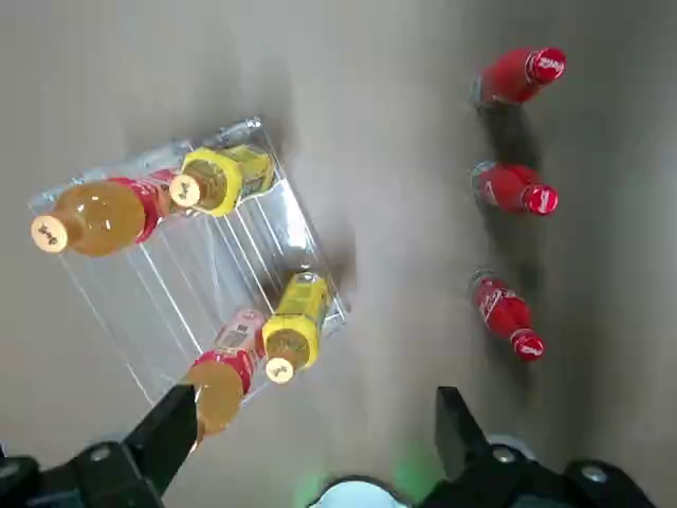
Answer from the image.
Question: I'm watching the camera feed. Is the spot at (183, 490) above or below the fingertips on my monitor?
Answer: below

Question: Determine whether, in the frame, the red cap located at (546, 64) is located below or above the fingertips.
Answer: above

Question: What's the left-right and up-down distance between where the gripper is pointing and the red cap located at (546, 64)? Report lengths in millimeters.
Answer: right 178 and up 191

